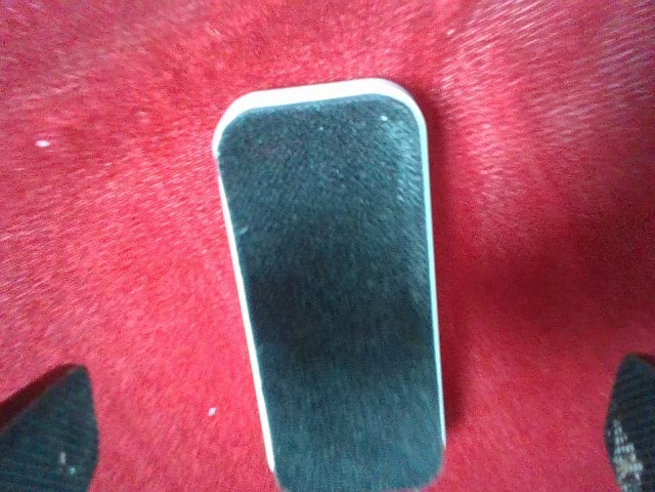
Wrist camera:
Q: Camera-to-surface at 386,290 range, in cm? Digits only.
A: 18.0
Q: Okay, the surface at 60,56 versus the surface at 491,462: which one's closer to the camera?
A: surface at 60,56
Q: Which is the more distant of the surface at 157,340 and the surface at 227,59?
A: surface at 157,340
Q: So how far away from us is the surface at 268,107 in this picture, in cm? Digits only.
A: 16.4
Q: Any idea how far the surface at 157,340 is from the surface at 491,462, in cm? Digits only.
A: 13.2
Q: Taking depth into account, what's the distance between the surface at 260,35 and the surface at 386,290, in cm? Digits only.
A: 8.4
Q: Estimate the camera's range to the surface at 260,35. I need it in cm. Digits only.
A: 18.5
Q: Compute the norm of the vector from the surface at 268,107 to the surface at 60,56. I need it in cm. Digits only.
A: 6.9
